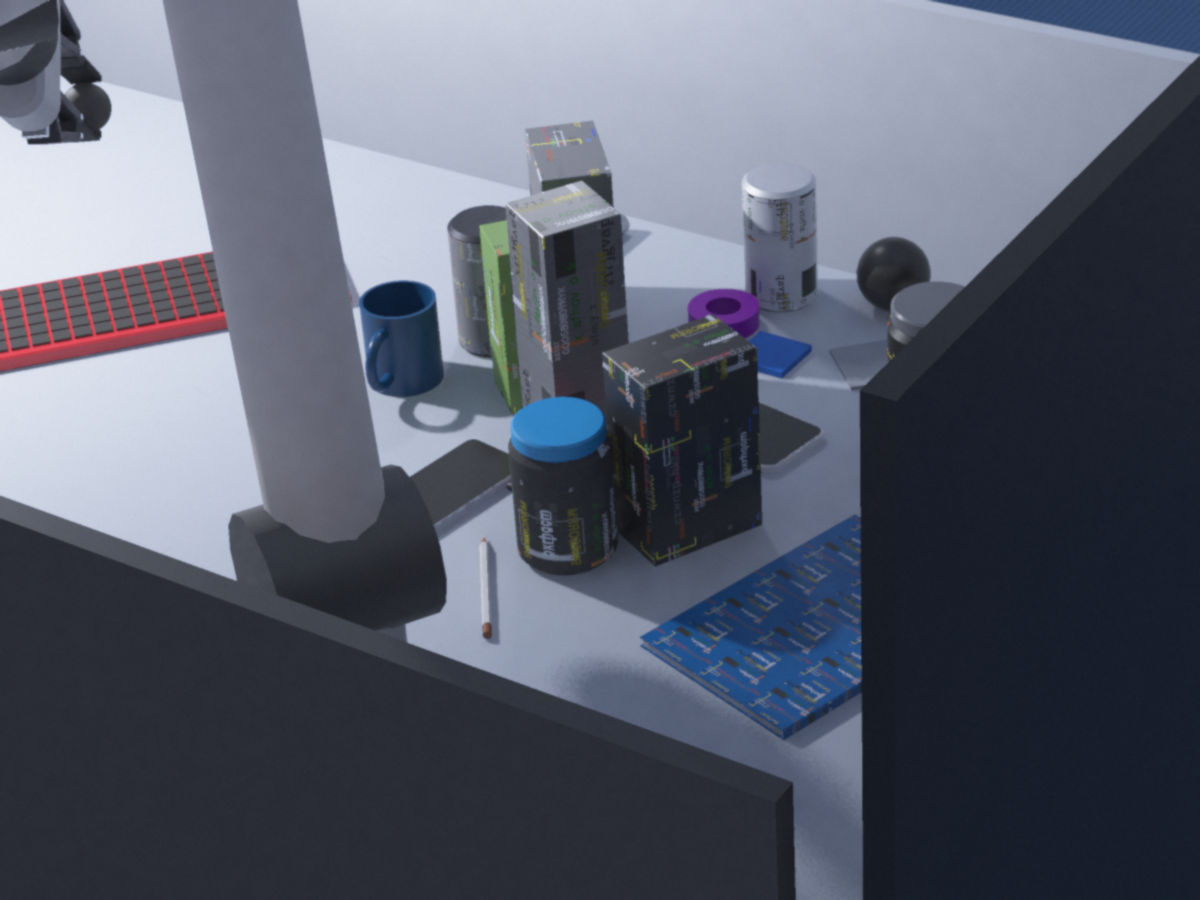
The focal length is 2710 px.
For the log: distance between the mug at pixel (401, 338) and point (631, 482)? Roughly is fine. Use a full sentence. -> As the crow flies, the mug at pixel (401, 338) to point (631, 482) is 0.3 meters.
Can you tell how far the mug at pixel (401, 338) is from the camera? Roughly is fine. Use a full sentence. -> The camera sees the mug at pixel (401, 338) at a depth of 2.3 meters.
Is the separation between the ball at pixel (91, 102) and the camera under 4 meters? -> Yes.
how far between the box at pixel (566, 291) and the keyboard at pixel (110, 310)
Roughly is fine. Use a full sentence. -> The actual distance between the box at pixel (566, 291) and the keyboard at pixel (110, 310) is close to 0.5 meters.
